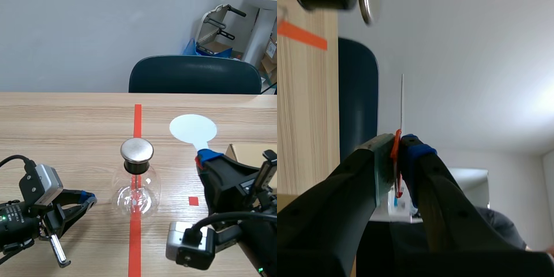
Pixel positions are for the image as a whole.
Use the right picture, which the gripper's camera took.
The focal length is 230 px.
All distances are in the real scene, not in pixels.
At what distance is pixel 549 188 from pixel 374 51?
2.320m

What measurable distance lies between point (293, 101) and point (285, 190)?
130mm

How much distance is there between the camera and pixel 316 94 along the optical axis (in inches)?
15.99

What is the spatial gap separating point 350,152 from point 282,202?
1.312ft

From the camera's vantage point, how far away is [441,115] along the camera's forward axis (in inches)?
77.00

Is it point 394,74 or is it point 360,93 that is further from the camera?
point 394,74

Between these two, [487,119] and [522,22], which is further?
[487,119]

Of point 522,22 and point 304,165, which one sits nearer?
point 304,165

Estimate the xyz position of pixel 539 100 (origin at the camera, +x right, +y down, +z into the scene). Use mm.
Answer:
(913, -282, 1627)

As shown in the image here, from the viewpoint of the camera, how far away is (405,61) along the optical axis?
4.467 feet

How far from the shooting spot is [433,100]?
5.728 ft

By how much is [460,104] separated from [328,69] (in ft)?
4.712

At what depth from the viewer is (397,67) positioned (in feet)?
4.639

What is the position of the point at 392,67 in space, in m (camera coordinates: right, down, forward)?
(-0.146, -0.447, 1.417)

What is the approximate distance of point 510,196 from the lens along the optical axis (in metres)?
2.504

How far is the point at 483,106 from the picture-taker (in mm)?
1779

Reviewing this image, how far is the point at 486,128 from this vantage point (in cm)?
212.6
